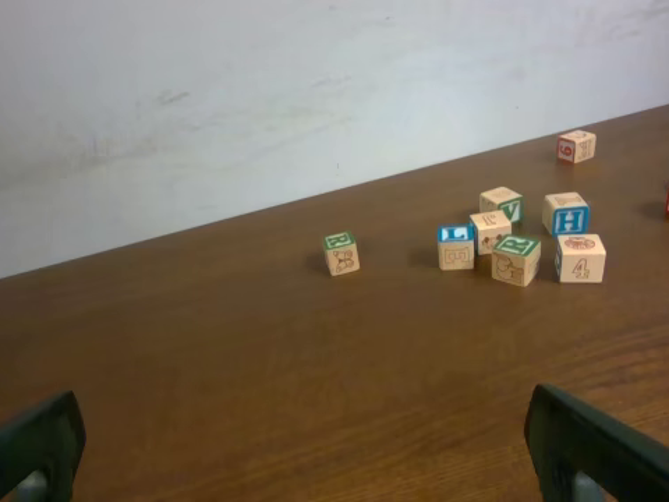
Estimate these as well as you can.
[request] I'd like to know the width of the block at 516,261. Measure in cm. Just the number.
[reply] 3.5
